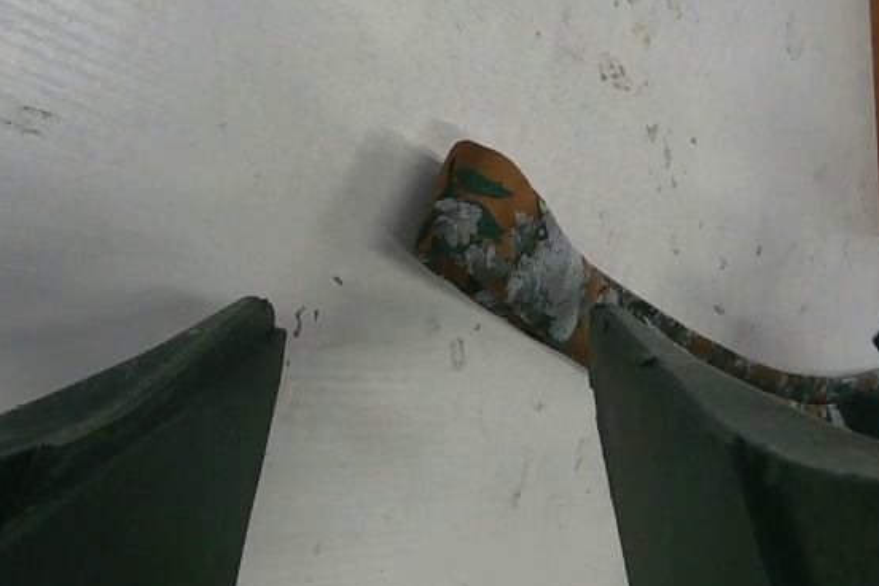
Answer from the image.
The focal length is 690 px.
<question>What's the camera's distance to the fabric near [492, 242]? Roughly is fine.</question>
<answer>0.20 metres</answer>
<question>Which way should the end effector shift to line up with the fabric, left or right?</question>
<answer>right</answer>
